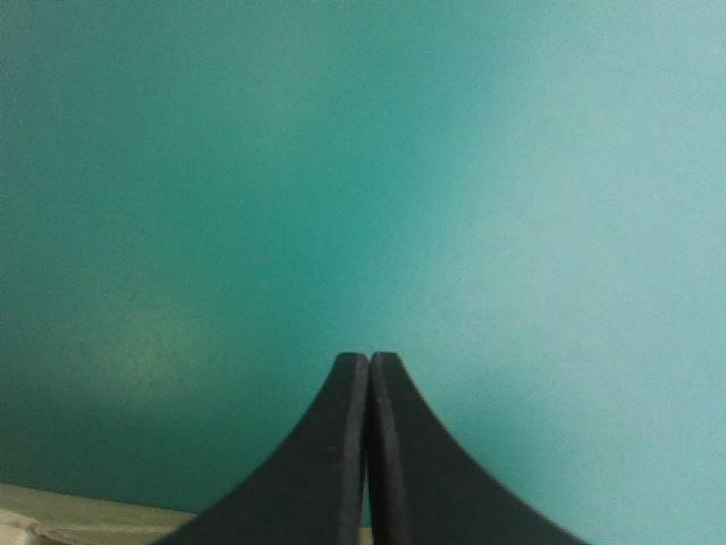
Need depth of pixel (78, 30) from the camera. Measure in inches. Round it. Approx. 15 in
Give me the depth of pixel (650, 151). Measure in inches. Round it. Approx. 11 in
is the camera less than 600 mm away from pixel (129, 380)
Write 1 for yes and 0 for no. 1
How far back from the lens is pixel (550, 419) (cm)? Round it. Approx. 26 cm
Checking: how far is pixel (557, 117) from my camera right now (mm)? Approx. 291 mm
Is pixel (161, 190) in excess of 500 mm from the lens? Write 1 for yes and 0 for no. 0
